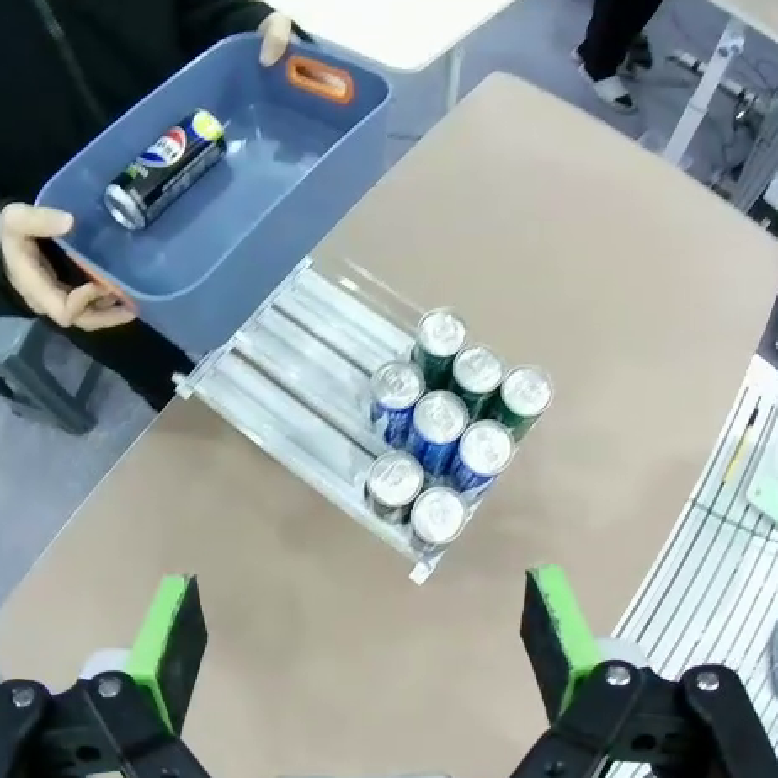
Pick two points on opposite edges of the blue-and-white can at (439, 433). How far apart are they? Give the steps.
Real size ≈ 4.8 cm
Edges: (411, 421), (457, 441)
Size in pixels = √((457 − 411)² + (441 − 421)²) = 50 px
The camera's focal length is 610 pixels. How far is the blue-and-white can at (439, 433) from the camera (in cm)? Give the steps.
Distance = focal length × real size ÷ size in pixels = 610 × 4.8 ÷ 50 = 58.6 cm
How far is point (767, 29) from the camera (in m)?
1.05
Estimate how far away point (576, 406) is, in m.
0.73
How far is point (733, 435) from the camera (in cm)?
84.8
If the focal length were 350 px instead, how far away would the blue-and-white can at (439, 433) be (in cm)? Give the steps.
Distance = focal length × real size ÷ size in pixels = 350 × 4.8 ÷ 50 = 33.6 cm
